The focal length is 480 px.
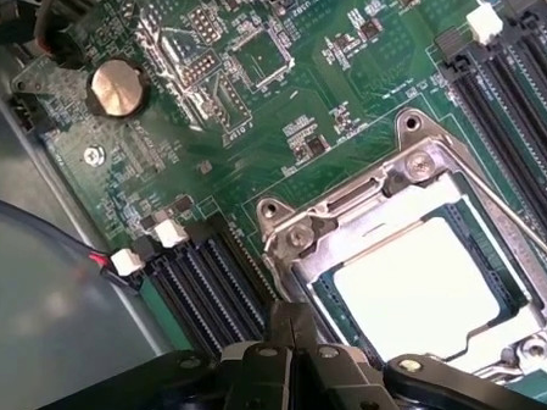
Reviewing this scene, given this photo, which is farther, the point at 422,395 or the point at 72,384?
the point at 72,384

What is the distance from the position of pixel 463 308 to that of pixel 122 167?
129mm

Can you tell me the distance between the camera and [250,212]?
17.3 cm

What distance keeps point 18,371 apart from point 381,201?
117 mm

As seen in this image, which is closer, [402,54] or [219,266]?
[402,54]

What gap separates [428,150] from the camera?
0.501 ft

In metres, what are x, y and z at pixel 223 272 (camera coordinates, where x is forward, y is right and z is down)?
(0.176, -0.018, 0.025)

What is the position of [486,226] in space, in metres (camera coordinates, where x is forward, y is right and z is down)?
(0.154, 0.067, 0.007)

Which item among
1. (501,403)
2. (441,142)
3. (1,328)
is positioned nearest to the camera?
(501,403)

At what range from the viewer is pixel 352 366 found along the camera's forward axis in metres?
0.11

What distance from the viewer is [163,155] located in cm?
17.4

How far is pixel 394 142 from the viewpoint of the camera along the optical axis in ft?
0.52

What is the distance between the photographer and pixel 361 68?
0.16 meters

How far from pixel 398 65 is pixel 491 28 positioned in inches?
1.19

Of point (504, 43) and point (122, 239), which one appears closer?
point (504, 43)

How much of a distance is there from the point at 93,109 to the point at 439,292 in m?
0.14

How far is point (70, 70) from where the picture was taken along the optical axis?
17.5 cm

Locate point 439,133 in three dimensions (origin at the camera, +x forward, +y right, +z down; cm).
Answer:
(15.5, 5.3, -2.3)

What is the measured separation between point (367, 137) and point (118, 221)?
0.322 ft

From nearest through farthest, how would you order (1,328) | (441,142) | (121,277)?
(1,328), (441,142), (121,277)

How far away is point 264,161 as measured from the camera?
16.8 centimetres

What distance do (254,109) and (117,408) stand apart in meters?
0.11

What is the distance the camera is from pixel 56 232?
163 mm
